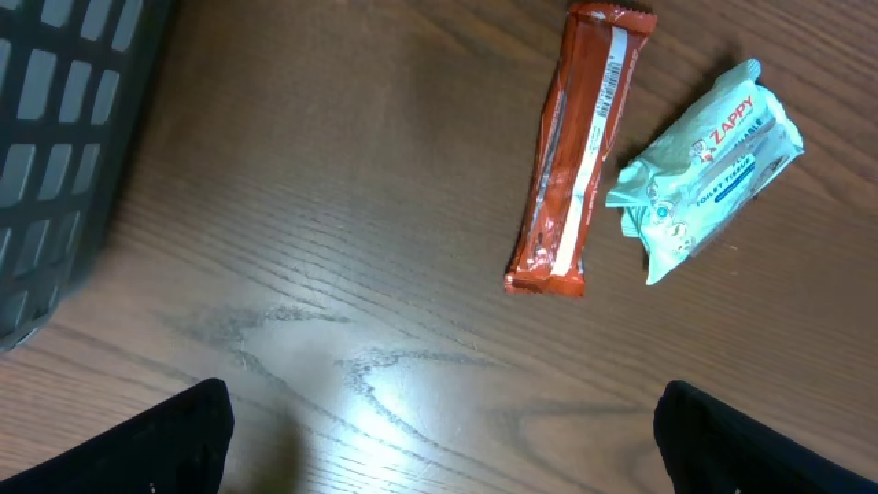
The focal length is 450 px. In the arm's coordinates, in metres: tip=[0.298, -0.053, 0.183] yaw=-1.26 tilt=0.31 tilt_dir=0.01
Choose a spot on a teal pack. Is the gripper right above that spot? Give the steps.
Teal pack: at (730, 144)
Going straight down, the gripper lands at: (411, 252)
Offset right in the picture ≈ 0.174 m
Offset up in the picture ≈ 0.068 m
Picture right, in the arm's axes = (cos(yaw), sin(yaw)) = (cos(-1.26), sin(-1.26)) = (0.306, -0.952)
Picture up, in the arm's axes = (-sin(yaw), cos(yaw)) = (0.952, 0.306)
Move = offset right * picture right + offset up * picture up = 0.174 * (0.306, -0.952) + 0.068 * (0.952, 0.306) = (0.118, -0.145) m
Target = tip + move = (0.298, -0.053) + (0.118, -0.145) = (0.416, -0.198) m
Distance to move = sqrt(0.118^2 + (-0.145)^2) = 0.187 m
Lined up (within 0.02 m)? 0.187 >= 0.02, so no
